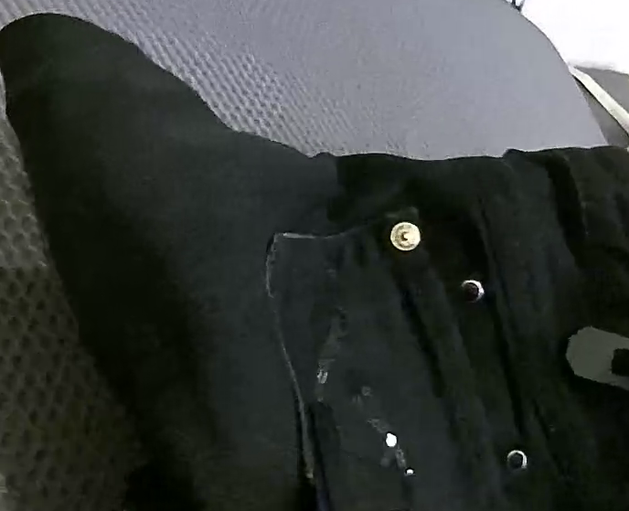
Q: I wonder if the spot at pixel x=2, y=6 is further away from the camera than the spot at pixel x=146, y=357.
[1] No
[2] Yes
A: [2] Yes
Q: If you measured straight from the spot at pixel x=181, y=49 to the spot at pixel x=287, y=57 with a ruler, what would you get?
[1] 3.4 cm
[2] 6.7 cm
A: [2] 6.7 cm
Q: the spot at pixel x=181, y=49 or the spot at pixel x=64, y=186 nearer to camera
[1] the spot at pixel x=64, y=186
[2] the spot at pixel x=181, y=49
A: [1] the spot at pixel x=64, y=186
